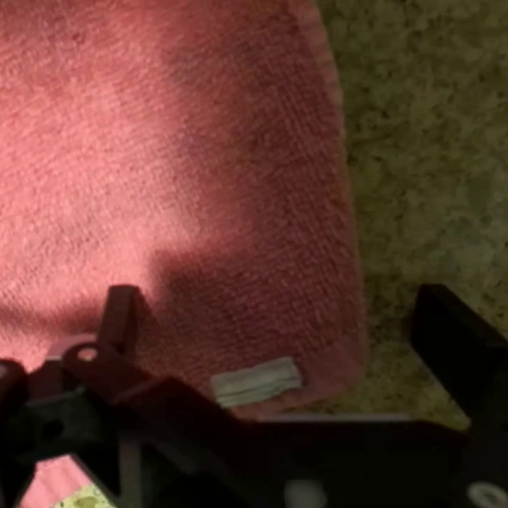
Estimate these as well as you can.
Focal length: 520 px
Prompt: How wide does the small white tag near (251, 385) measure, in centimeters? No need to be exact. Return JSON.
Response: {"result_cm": 1}

